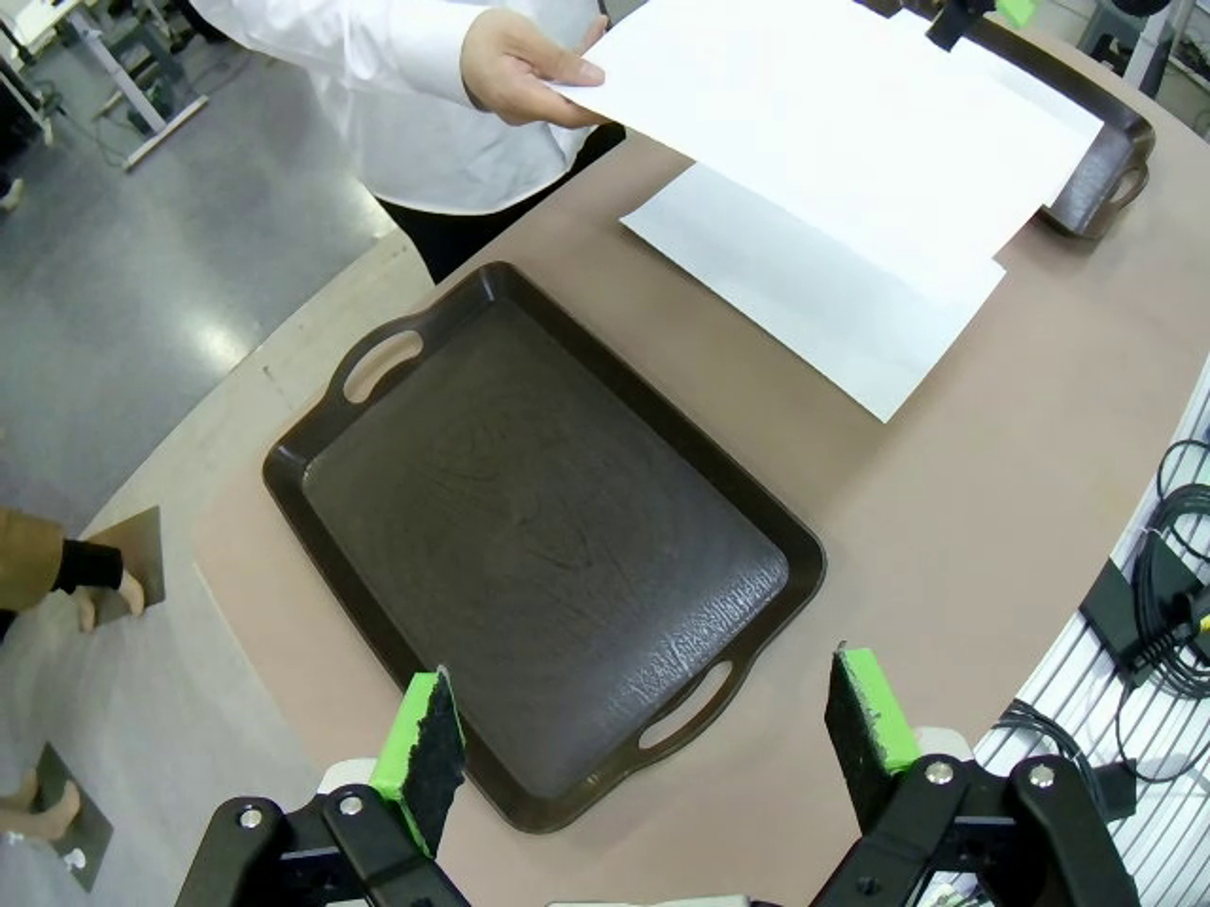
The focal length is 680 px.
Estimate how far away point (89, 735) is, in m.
1.384
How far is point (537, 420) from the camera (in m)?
0.548
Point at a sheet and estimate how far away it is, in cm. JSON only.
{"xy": [866, 329], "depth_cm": 54.1}
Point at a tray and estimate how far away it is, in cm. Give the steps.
Location: (518, 520)
Endpoints: (391, 676), (666, 401)
Span in the image = √((666 - 391)² + (676 - 401)²) = 389 px
Actual span ≈ 29.2 cm
Depth = focal length × actual span / span in the image = 680 × 29.2 / 389 = 51.0 cm
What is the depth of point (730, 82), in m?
0.384
